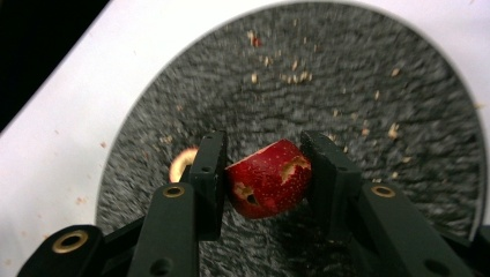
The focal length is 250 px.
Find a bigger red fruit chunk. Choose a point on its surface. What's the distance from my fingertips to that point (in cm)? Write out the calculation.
Where the fingertips would meet: at (264, 153), depth ≈ 11.2 cm
Bigger red fruit chunk: at (269, 177), depth ≈ 8.2 cm
Ahead = object depth − fingertip depth = 8.2 − 11.2 = -3.0 cm
Right of the fingertips ≈ -0.1 cm
Down from the fingertips ≈ 0.6 cm
Distance = √(ahead² + right² + down²) = √((-3.0)² + (-0.1)² + 0.6²) = 3.1 cm
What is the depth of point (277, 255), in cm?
11.1
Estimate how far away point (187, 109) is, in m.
0.184
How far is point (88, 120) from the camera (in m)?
0.278
